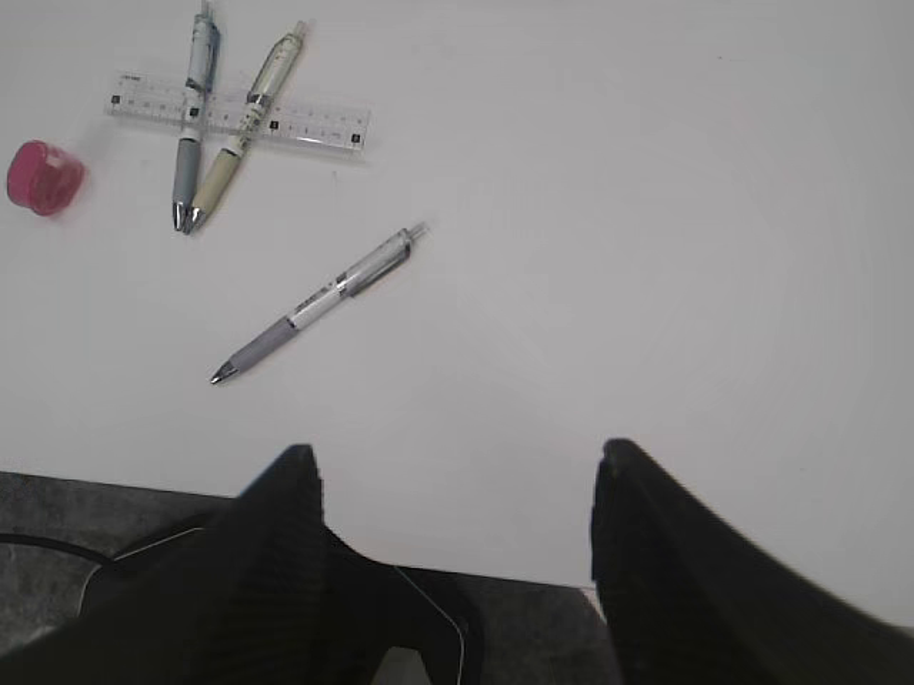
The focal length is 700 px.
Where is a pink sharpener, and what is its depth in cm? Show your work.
Pixel: (44, 176)
Edges: (29, 210), (58, 149)
Apparent size = √((58 − 29)² + (210 − 149)²) = 68 px
Actual size ≈ 3.9 cm
Depth = focal length × actual size ÷ apparent size = 700 × 3.9 ÷ 68 = 40.1 cm
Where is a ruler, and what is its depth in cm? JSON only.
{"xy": [322, 127], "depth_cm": 41.7}
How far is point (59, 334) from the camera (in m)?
0.411
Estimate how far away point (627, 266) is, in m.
0.398
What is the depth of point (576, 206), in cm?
40.7
